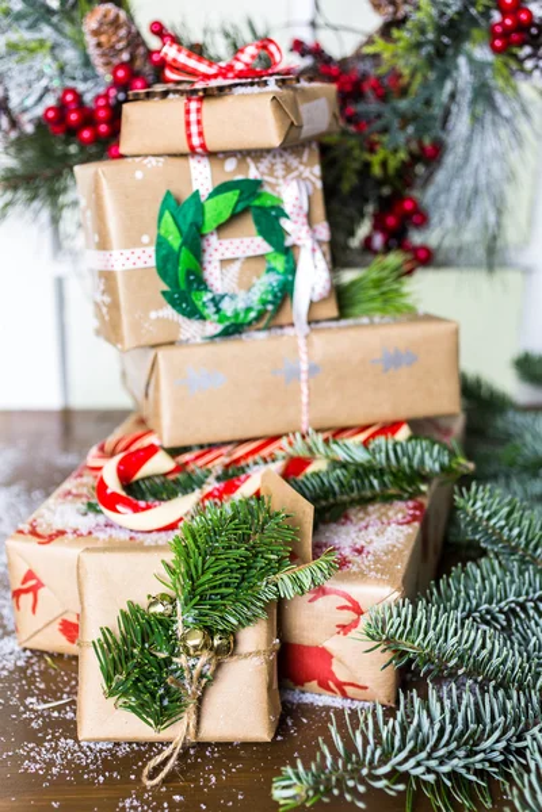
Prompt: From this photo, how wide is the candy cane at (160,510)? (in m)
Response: That'd be about 0.051 metres.

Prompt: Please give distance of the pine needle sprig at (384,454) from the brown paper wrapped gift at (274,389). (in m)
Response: Straight line: 0.085 metres.

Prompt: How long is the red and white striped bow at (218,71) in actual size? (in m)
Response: 0.074 metres, roughly.

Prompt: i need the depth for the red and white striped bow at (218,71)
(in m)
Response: The depth is 0.746 metres.

